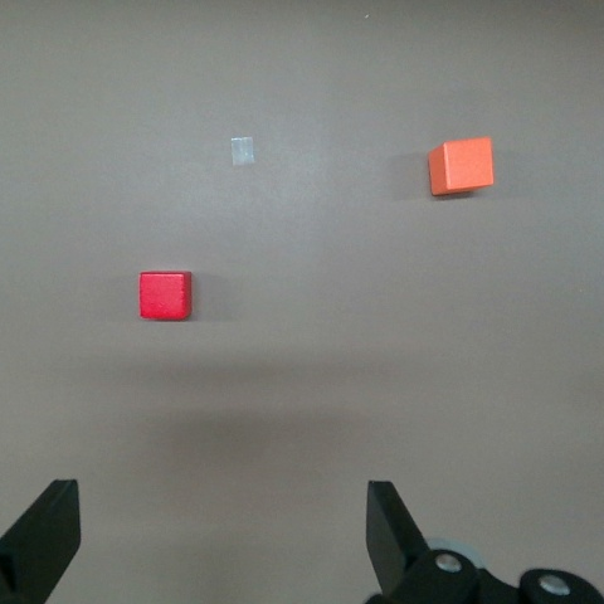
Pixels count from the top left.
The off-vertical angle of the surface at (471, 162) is 84 degrees.
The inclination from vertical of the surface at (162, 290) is 88 degrees.
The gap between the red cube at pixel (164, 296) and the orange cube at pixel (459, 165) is 10.9 inches.
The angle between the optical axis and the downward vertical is 8 degrees.
